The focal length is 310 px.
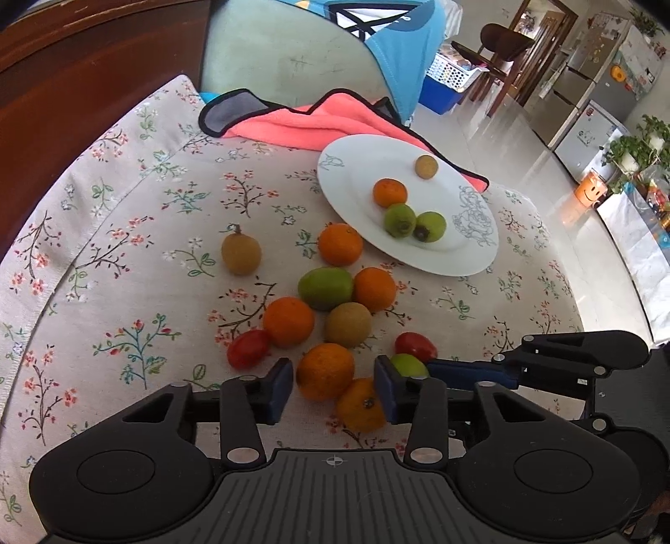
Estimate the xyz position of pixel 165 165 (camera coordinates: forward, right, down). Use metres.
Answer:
(0.253, -0.165, -0.120)

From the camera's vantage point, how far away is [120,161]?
21.2cm

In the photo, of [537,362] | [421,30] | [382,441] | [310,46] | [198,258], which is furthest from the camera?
[310,46]

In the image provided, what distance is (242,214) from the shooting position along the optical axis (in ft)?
0.775

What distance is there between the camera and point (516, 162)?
159.6 centimetres

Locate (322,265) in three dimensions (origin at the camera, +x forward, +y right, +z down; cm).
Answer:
(23.1, -1.0, -1.8)

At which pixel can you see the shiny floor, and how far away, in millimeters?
(524,138), 2120 millimeters

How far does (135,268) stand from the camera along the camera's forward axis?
0.183m

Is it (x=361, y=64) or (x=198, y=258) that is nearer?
(x=198, y=258)

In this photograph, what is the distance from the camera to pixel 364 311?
0.634ft

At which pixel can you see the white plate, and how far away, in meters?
[356,197], 0.279 meters

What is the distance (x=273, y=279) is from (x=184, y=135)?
0.702 feet

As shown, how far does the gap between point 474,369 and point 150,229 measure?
24.2 centimetres

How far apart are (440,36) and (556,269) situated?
0.357 metres

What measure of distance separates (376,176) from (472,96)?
2696 mm

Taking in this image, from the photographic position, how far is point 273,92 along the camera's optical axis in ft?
1.249

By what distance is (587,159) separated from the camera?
5.946 ft

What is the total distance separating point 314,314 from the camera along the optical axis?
205 millimetres

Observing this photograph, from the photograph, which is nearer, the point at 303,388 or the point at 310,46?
the point at 303,388
